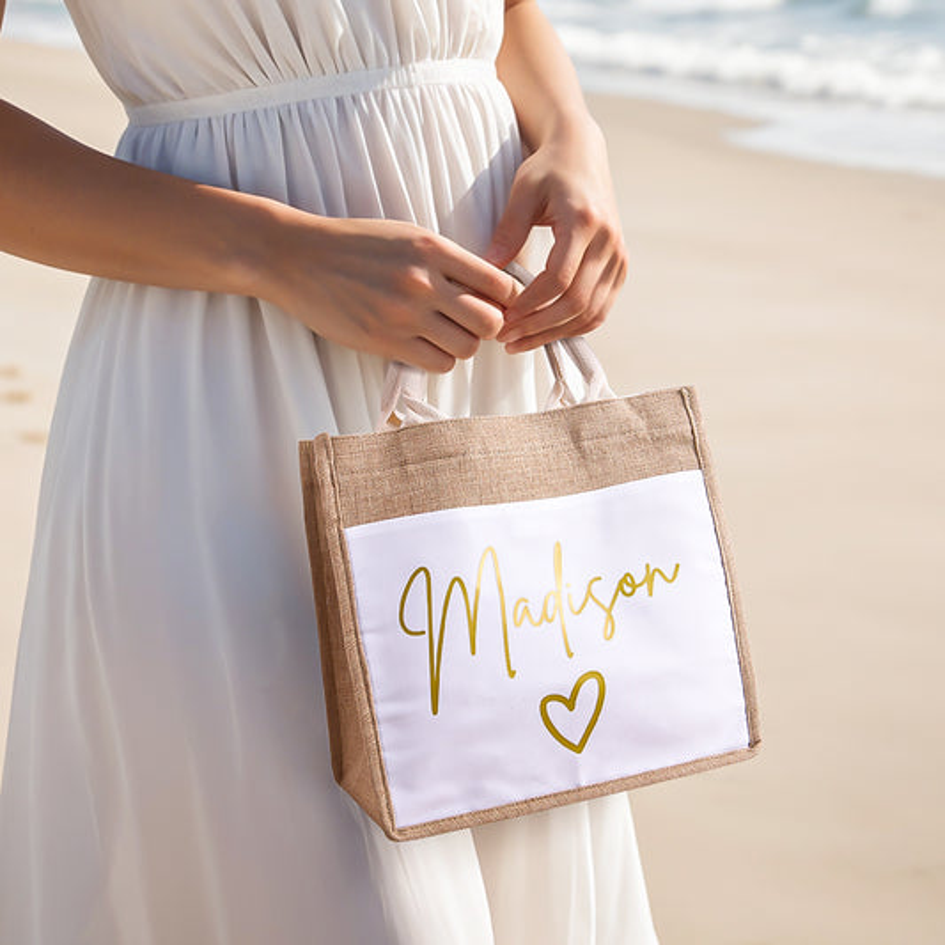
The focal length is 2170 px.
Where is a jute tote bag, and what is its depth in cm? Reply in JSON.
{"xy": [523, 600], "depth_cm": 134.1}
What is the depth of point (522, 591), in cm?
134.1
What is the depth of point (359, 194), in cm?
141.0
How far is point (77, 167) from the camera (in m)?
1.357
